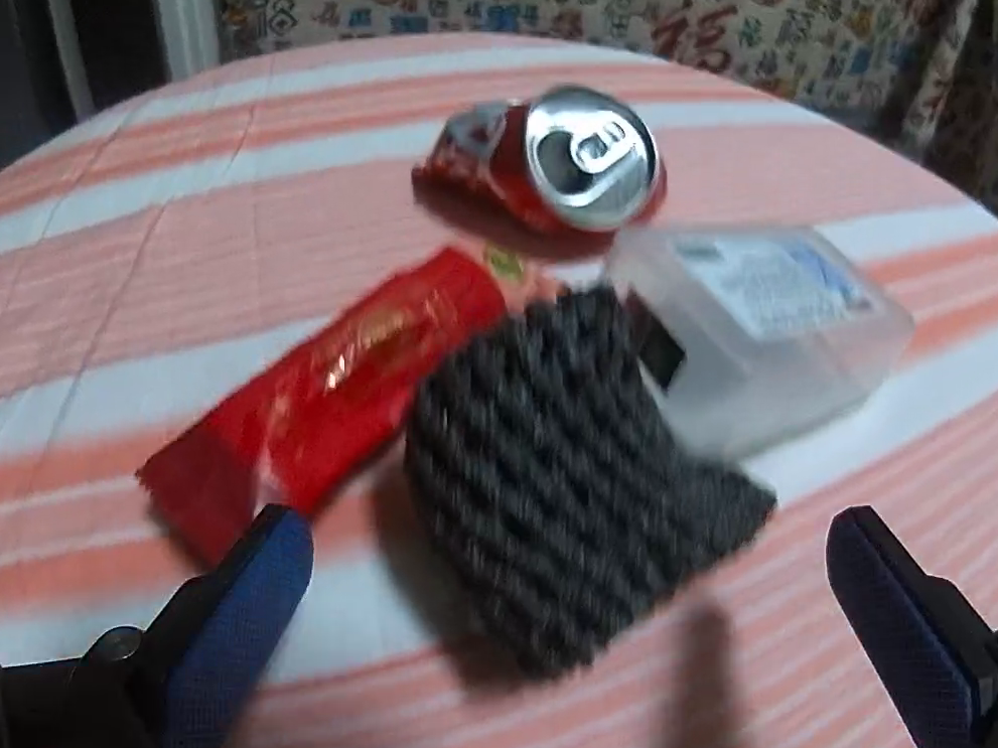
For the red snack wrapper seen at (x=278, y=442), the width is 30 millimetres.
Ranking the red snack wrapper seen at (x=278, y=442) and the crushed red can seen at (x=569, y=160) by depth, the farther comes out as the crushed red can.
